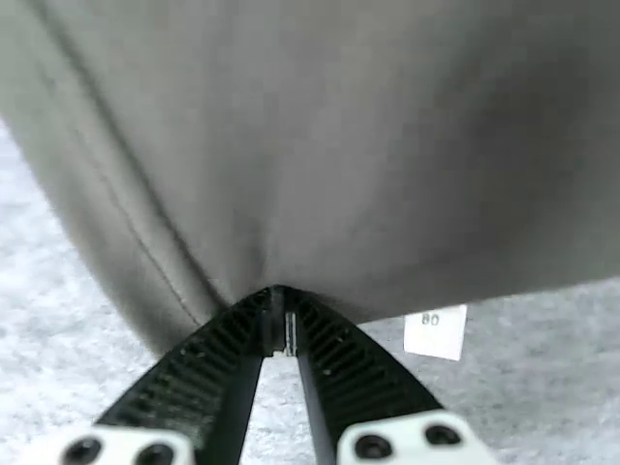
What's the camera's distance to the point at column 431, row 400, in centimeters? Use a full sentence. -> Along the camera's viewing axis, the point at column 431, row 400 is 8.4 centimeters out.
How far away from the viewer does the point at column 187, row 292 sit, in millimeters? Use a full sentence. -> In this image, the depth of the point at column 187, row 292 is roughly 120 millimeters.
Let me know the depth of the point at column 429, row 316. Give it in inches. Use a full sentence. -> The z-distance from the camera to the point at column 429, row 316 is 5.0 inches.
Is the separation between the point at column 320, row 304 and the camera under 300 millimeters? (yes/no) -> yes
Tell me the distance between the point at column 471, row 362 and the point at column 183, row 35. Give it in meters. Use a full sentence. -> distance from the point at column 471, row 362 to the point at column 183, row 35 is roughly 0.124 meters
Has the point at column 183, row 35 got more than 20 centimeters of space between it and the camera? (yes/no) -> no
